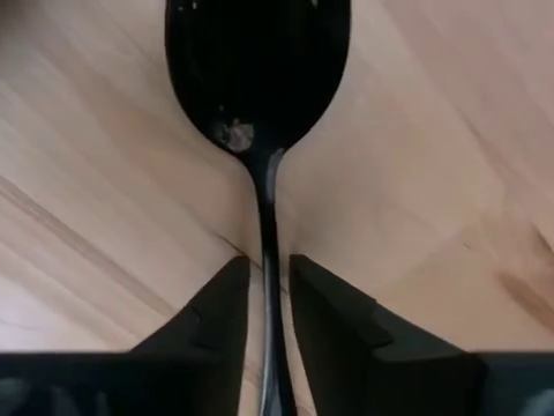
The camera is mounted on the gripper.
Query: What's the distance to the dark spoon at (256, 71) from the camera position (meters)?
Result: 0.087
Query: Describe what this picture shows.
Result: A close-up view shows a shiny black spoon over a pale wood-grain surface, with its thin handle between two dark gripper fingers.
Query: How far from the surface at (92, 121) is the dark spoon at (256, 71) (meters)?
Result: 0.042
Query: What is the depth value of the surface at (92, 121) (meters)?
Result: 0.089
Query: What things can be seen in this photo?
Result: A black spoon, a pair of dark gripper fingers and a light wooden surface are in view.
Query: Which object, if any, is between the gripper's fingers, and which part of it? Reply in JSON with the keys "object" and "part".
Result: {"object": "spoon", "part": "handle"}
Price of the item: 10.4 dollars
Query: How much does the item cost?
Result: The item costs 10.4 dollars.
